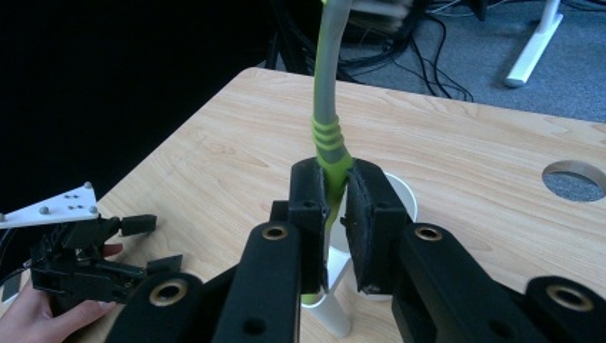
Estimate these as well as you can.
### Checking: how far is the spot at (182, 250) from the spot at (279, 170), in mm? Leave out the unit.
158

### What is the depth value of the spot at (182, 250), in mm? Leave out the unit.
382

### What depth does the camera see the spot at (586, 199) at, in mm? Leave out the unit.
283

### Who is nearer to the camera, the spot at (443, 105) or the spot at (500, 87)?
spot at (443, 105)

### From this vantage point, how far off is the spot at (279, 310), in mm? Leave out the unit.
52

### Is the spot at (279, 170) more in the foreground than the spot at (583, 46)?
Yes.

